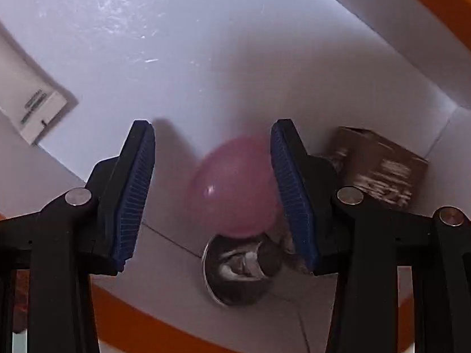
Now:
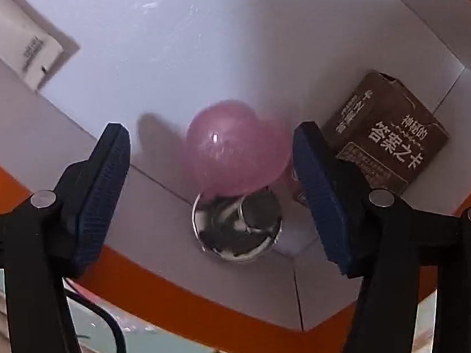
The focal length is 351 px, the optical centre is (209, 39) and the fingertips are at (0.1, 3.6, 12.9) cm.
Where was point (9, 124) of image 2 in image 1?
[8, 175]
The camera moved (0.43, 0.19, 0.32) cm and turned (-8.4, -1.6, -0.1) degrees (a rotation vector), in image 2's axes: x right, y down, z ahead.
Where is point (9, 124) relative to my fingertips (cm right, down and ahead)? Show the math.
In image 1: (8, 175)
Lens distortion: too large to triangulate
Estimated depth ≈ 14.1 cm
Right of the camera ≈ -9.3 cm
Down from the camera ≈ 4.0 cm
Offset = (right, down, depth) - fingertips = (-9.3, 4.0, 14.1) - (0.1, 3.6, 12.9) = (-9.4, 0.4, 1.2) cm
Between the fingers? no
